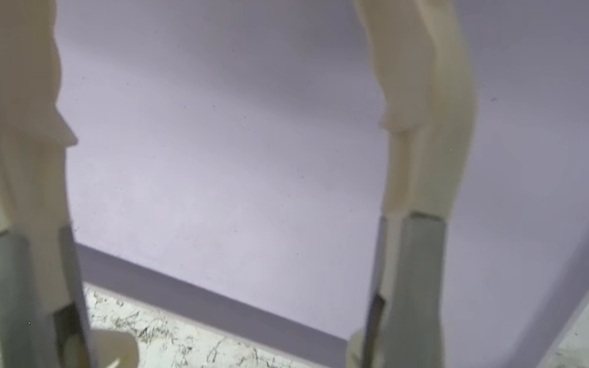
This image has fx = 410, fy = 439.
**Question:** Can you tell how far the point at (x=491, y=173) is from the camera? Reply in plain English.
**Answer:** Somewhere near 0.190 metres.

**Question:** Tell me if the point at (x=501, y=218) is nearer to the camera than 0.32 metres. Yes or no?
**Answer:** Yes

**Question:** Calculate the distance from the point at (x=319, y=184) to the point at (x=501, y=218). Reply in plain English.
**Answer:** About 0.082 metres apart.

